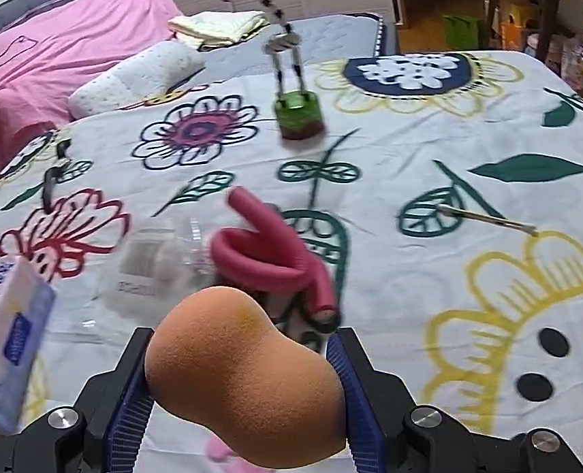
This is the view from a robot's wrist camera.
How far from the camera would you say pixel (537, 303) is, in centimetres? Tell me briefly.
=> Pixel (537, 303) sits 20.7 centimetres from the camera.
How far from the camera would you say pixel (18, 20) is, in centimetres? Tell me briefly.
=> Pixel (18, 20) sits 193.3 centimetres from the camera.
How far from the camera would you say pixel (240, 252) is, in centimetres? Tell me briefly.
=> Pixel (240, 252) sits 23.9 centimetres from the camera.
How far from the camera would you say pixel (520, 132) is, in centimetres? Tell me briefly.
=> Pixel (520, 132) sits 33.0 centimetres from the camera.
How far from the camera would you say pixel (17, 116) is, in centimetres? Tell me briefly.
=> Pixel (17, 116) sits 122.6 centimetres from the camera.
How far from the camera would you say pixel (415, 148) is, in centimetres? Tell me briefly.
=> Pixel (415, 148) sits 33.8 centimetres from the camera.
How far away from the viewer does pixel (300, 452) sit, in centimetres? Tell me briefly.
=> In camera coordinates, pixel (300, 452) has a depth of 8.8 centimetres.
